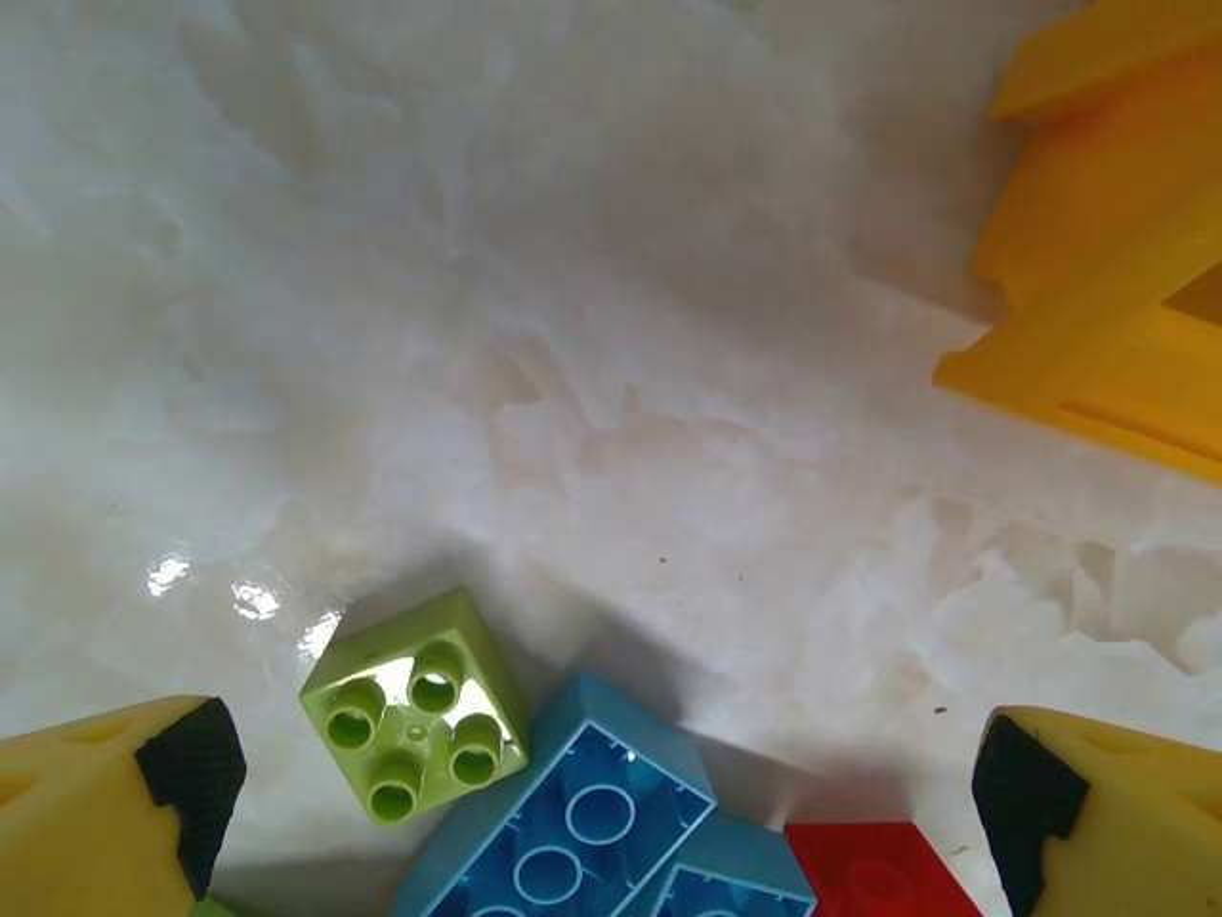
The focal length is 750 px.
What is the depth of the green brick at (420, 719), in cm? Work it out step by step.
Physical span ≈ 3.5 cm
Endpoints: (376, 624), (456, 796)
Span in the image = √((456 - 376)² + (796 - 624)²) = 190 px
Depth = focal length · physical span / span in the image = 750 · 3.5 / 190 = 13.8 cm
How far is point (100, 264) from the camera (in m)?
0.13
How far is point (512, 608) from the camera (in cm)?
15.2
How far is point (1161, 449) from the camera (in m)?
0.12
